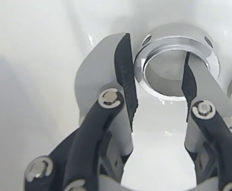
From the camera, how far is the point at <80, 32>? approx. 13.1 centimeters
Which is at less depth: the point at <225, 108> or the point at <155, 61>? the point at <225, 108>
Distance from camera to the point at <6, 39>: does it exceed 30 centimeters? no
